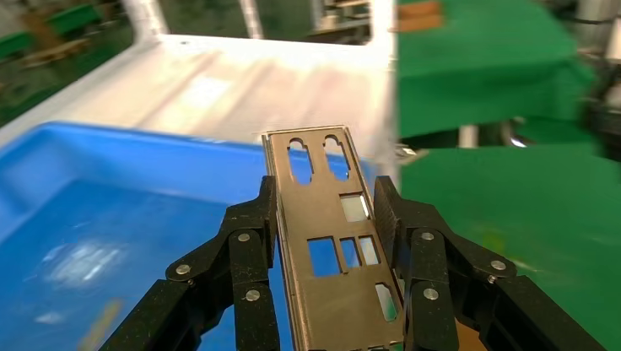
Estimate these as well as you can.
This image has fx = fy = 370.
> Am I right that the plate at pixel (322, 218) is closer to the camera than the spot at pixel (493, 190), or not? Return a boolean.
True
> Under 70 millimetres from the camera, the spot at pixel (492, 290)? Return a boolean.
False
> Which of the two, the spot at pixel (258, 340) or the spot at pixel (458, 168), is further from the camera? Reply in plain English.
Of the pair the spot at pixel (258, 340) and the spot at pixel (458, 168), the one farther out is the spot at pixel (458, 168).
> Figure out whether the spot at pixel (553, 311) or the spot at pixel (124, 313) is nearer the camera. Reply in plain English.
Of the spot at pixel (124, 313) and the spot at pixel (553, 311), the lower depth value goes to the spot at pixel (553, 311).
